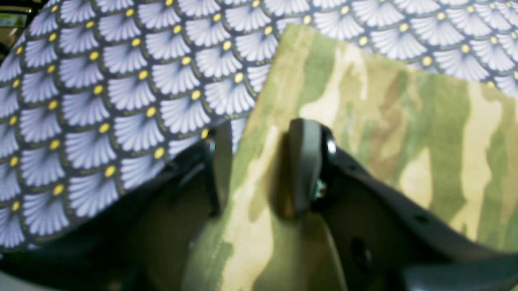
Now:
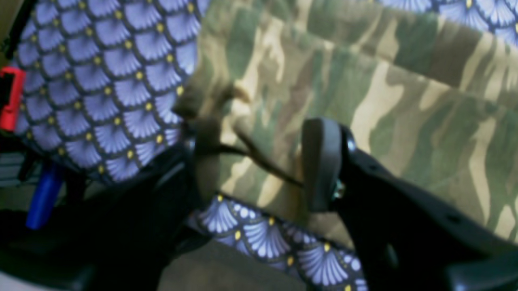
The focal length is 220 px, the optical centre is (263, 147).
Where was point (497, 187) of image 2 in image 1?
out of view
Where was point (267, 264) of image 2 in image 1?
out of view
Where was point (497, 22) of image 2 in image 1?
out of view
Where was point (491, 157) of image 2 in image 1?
out of view
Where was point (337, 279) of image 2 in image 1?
out of view
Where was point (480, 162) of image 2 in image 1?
out of view
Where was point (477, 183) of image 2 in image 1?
out of view
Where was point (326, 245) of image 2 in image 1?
out of view
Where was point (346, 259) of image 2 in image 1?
out of view
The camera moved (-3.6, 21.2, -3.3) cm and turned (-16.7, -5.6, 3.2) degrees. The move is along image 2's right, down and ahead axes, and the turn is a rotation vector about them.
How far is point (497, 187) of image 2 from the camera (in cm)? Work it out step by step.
Same point in image 1: out of view, so can't triangulate
Estimated depth ≈ 12.1 cm
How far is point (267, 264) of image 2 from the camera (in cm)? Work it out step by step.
Same point in image 1: out of view, so can't triangulate
Estimated depth ≈ 14.8 cm
